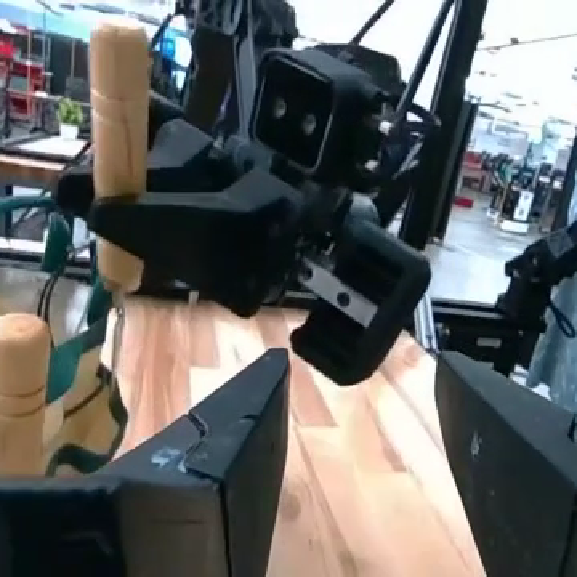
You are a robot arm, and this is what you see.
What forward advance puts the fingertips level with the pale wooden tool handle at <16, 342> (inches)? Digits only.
1.4
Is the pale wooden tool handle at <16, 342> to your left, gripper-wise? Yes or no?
Yes.
